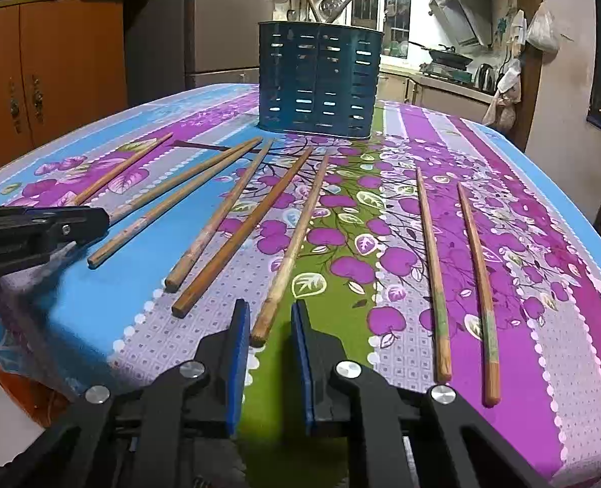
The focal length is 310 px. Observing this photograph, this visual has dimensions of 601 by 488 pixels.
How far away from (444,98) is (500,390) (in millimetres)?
1767

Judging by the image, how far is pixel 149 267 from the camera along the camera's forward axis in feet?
0.503

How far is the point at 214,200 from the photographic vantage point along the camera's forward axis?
0.218 metres

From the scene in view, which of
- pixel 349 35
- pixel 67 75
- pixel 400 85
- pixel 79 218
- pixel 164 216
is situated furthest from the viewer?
pixel 400 85

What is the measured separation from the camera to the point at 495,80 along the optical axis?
149.9cm

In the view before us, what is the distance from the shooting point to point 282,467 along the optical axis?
0.088 meters

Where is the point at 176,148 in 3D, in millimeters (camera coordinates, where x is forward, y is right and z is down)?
(308, -134, -105)

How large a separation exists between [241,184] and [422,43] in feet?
12.118

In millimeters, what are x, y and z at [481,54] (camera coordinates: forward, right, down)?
(1777, 1469, -1454)

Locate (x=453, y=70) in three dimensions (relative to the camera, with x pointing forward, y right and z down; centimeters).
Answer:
(178.3, 113.7, -123.0)

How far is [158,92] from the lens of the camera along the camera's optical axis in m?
0.947

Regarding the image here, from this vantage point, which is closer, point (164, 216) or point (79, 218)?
point (79, 218)

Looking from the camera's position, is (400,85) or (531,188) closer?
(531,188)

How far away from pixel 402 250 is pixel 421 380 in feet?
0.298

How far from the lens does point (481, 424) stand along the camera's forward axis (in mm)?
57

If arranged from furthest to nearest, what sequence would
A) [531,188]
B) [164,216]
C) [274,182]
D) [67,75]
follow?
[67,75], [531,188], [274,182], [164,216]

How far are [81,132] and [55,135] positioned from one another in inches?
19.44

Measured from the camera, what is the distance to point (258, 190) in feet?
0.768

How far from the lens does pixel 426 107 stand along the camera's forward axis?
1529 mm

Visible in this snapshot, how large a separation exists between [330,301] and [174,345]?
0.075 metres

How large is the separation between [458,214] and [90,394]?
0.261m

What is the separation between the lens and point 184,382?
70 mm

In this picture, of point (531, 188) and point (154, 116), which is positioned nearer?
point (531, 188)
